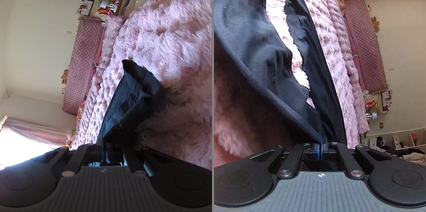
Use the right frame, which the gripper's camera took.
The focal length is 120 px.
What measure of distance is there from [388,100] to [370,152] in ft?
7.927

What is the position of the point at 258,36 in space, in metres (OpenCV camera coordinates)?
(-0.103, -0.115, 0.159)

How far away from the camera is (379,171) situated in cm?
5.7

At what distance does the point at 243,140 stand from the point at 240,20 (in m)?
0.187

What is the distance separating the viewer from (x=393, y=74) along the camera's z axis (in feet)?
6.531

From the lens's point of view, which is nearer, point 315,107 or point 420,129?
point 315,107

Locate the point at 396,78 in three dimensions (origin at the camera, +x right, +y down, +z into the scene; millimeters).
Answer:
(1492, -560, 1997)

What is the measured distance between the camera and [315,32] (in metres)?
0.399

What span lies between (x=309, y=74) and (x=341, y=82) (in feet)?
1.038

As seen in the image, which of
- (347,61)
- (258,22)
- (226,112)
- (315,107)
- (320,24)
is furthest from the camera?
(347,61)

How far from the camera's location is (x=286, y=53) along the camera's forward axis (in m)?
0.218

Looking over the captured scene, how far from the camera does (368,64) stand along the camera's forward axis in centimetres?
186.8

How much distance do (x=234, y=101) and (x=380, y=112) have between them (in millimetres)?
2411

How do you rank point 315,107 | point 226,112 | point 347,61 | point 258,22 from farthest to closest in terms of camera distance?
1. point 347,61
2. point 315,107
3. point 258,22
4. point 226,112

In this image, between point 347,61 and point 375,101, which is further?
point 375,101

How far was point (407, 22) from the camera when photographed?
4.771 feet

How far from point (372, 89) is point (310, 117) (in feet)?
6.543

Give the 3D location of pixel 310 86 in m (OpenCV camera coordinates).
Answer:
(-0.024, -0.052, 0.318)

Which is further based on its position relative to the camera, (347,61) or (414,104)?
(414,104)

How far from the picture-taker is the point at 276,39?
205 millimetres

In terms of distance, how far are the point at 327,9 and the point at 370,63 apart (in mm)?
1408

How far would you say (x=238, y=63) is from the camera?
0.103 meters

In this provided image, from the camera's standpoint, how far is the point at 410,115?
6.880 ft
